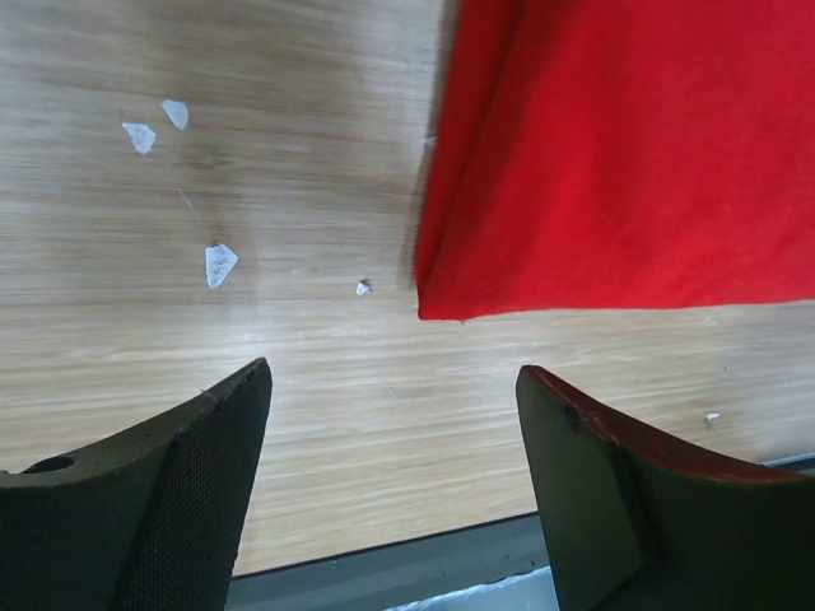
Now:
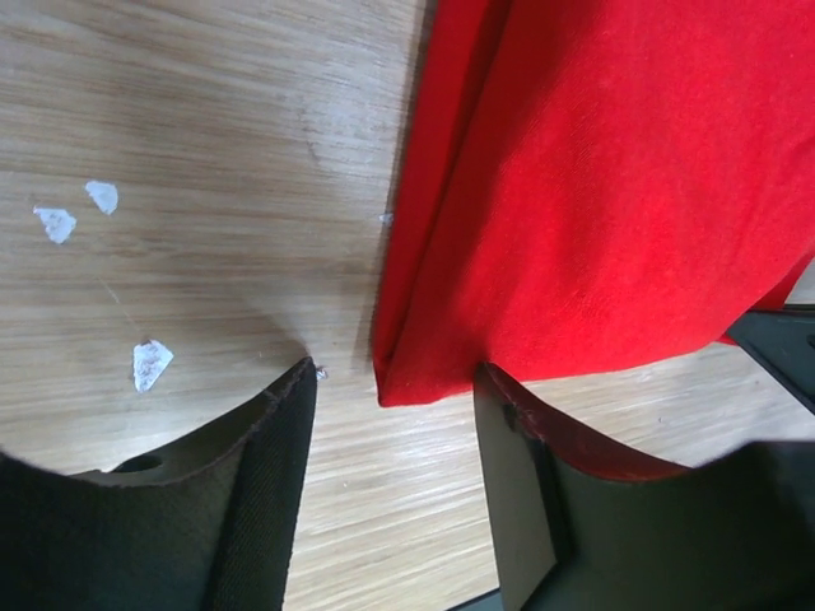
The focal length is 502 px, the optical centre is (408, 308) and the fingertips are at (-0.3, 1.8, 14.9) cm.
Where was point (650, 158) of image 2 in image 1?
[694, 78]
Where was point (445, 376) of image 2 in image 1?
[480, 294]
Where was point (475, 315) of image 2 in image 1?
[506, 238]
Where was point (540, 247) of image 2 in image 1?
[570, 169]
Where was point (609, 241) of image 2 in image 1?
[644, 167]
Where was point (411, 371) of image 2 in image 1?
[449, 290]
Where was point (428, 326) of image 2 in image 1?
[462, 247]
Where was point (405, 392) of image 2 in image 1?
[445, 310]
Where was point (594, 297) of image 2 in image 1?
[633, 228]
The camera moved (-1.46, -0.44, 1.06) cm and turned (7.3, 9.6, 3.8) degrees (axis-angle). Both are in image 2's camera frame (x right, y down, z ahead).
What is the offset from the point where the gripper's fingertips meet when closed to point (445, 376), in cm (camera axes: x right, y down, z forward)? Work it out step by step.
Same point in image 1: (480, 294)
Lens distortion: small
Corrected for the turn = (480, 294) rotated by (-7.3, -9.6, -3.8) degrees = (397, 356)
Shift in x = 397 - 445 = -48 px
Pixels from centre = 397 - 408 = -11 px
Depth = (focal length · move right - pixels from centre · move ahead) / shift = (502 · (-1.46) - (-11) · 1.06) / (-48) = (-732.92 - (-11.66)) / (-48) = -721.26 / (-48) = 15.0 cm
Right of the camera = (x - centre x) · depth / focal length = (445 - 408) · 15.0 / 502 = 1.1 cm
Down from the camera = (y - centre y) · depth / focal length = (376 - 308) · 15.0 / 502 = 2.0 cm
Offset = (right, down, depth) - fingertips = (1.1, 2.0, 15.0) - (-0.3, 1.8, 14.9) = (1.4, 0.2, 0.1) cm
Would closing now pinch that exact spot? yes
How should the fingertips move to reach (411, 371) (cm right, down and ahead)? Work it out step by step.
Same point in image 1: (449, 290)
Lens distortion: small
Corrected for the turn = (449, 290) rotated by (-7.3, -9.6, -3.8) degrees = (365, 354)
Shift in x = 365 - 411 = -46 px
Pixels from centre = 365 - 408 = -43 px
Depth = (focal length · move right - pixels from centre · move ahead) / shift = (502 · (-1.46) - (-43) · 1.06) / (-46) = (-732.92 - (-45.58)) / (-46) = -687.34 / (-46) = 14.9 cm
Right of the camera = (x - centre x) · depth / focal length = (411 - 408) · 14.9 / 502 = 0.1 cm
Down from the camera = (y - centre y) · depth / focal length = (371 - 308) · 14.9 / 502 = 1.9 cm
Offset = (right, down, depth) - fingertips = (0.1, 1.9, 14.9) - (-0.3, 1.8, 14.9) = (0.4, 0.1, 0.0) cm
Would closing now pinch that exact spot? yes
